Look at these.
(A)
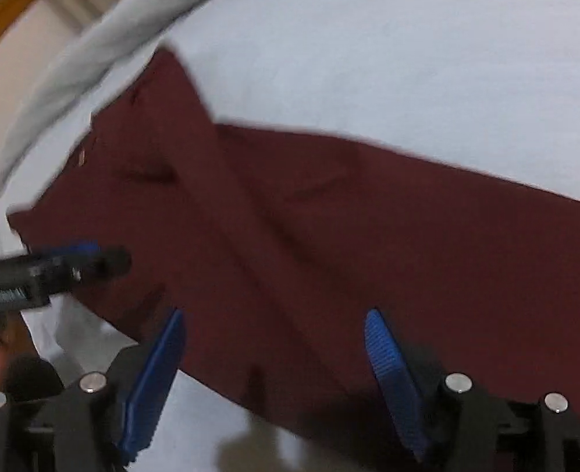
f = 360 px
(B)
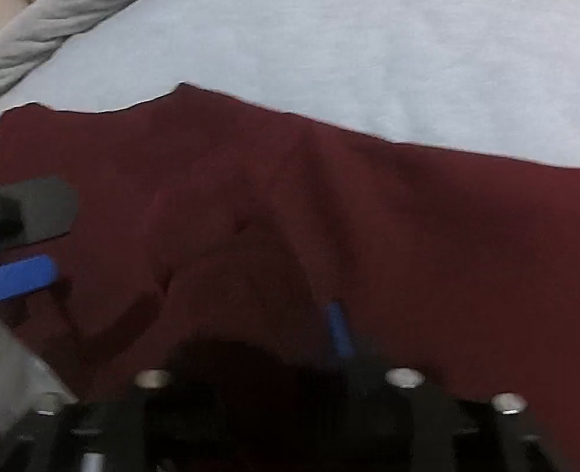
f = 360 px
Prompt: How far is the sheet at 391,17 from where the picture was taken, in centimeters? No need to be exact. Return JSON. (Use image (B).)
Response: {"value_cm": 27}

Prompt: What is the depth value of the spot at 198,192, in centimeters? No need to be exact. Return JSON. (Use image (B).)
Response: {"value_cm": 18}

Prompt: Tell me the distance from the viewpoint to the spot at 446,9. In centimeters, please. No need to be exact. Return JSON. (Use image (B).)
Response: {"value_cm": 26}

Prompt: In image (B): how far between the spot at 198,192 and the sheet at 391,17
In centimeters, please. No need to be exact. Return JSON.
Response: {"value_cm": 24}

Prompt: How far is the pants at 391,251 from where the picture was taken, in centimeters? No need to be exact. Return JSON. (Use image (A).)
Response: {"value_cm": 19}

